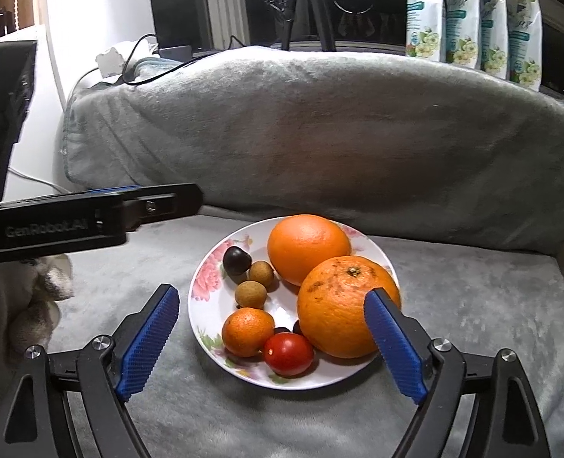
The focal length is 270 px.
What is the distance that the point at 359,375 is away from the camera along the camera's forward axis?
0.575ft

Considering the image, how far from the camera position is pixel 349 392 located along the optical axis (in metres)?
0.17

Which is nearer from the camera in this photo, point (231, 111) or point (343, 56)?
point (343, 56)

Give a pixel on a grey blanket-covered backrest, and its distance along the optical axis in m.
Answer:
[332,127], 0.230 m

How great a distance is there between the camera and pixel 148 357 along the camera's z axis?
77 millimetres

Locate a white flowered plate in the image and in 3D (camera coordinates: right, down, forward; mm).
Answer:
[206,279], at (-69, 47, 231)

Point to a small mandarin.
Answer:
(247, 331)

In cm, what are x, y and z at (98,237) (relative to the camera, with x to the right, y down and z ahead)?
(-6.6, 0.4, 7.9)

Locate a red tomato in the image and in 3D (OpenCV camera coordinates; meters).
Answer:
[288,353], at (0.005, 0.079, 0.155)

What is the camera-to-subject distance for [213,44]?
0.82m

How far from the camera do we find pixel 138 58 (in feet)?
0.94

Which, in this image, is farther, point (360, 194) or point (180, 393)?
point (360, 194)

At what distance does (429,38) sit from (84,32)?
63.3cm

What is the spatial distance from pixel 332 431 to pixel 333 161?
0.770ft

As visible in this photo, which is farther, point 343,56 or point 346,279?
point 343,56

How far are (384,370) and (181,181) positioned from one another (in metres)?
0.33

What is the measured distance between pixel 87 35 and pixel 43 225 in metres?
0.56

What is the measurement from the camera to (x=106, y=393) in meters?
0.05

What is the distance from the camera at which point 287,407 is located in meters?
0.16

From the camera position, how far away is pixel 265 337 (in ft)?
0.55

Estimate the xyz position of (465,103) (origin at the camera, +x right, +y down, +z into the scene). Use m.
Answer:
(0.169, -0.111, 0.177)
